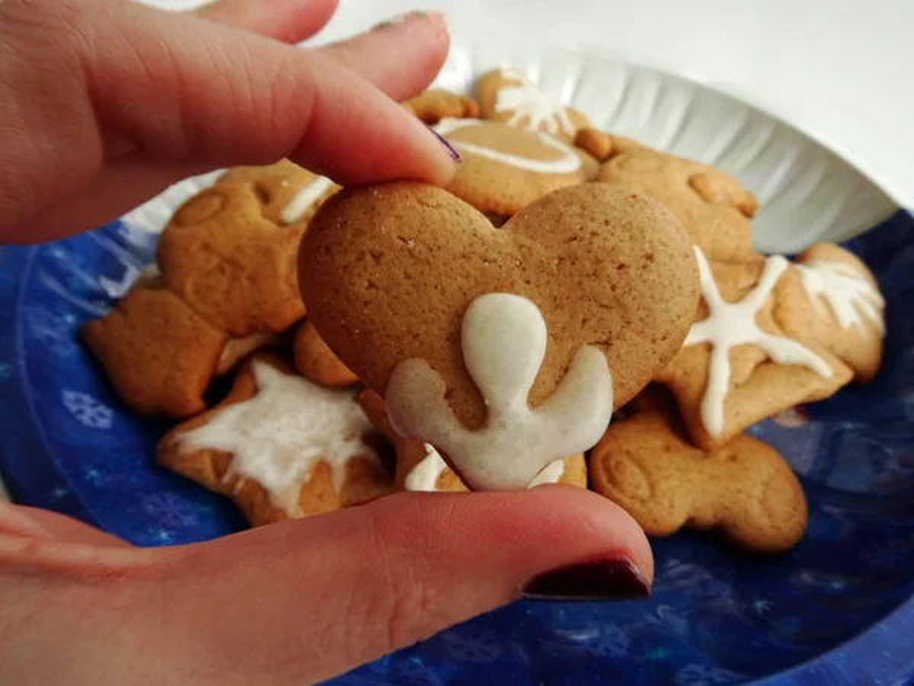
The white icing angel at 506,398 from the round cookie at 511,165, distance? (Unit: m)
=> About 0.108 m, straight-line.
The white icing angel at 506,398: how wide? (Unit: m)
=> It's about 0.032 m across.
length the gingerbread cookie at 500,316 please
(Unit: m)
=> Around 0.055 m long.
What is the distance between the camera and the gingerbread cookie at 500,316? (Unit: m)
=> Estimated at 0.149 m.
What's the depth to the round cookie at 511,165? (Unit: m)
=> Looks like 0.244 m.
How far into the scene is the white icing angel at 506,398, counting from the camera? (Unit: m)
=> The depth is 0.148 m.
